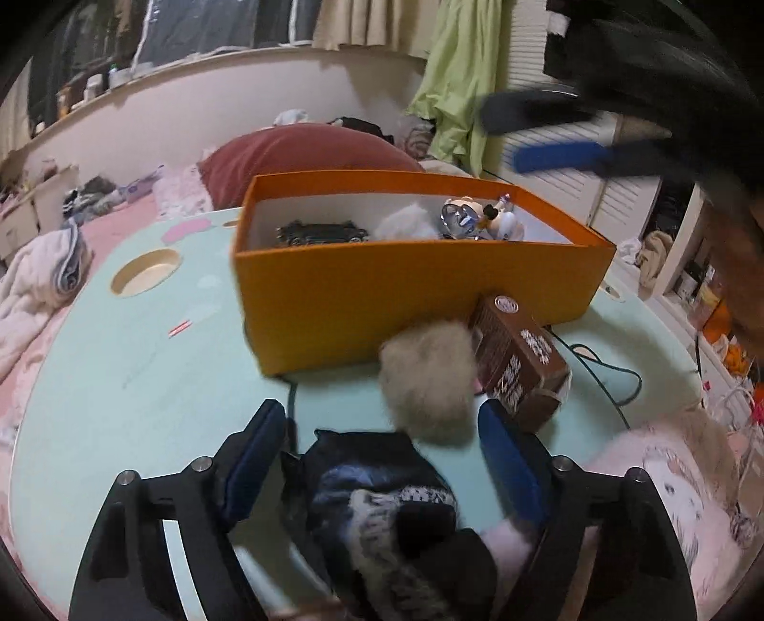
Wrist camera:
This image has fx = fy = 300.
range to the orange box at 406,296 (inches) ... 5.3
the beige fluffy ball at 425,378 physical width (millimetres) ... 43
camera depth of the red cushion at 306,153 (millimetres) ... 331
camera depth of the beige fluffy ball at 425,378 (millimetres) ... 121
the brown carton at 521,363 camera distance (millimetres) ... 118
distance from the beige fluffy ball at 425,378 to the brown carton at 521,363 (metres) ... 0.043
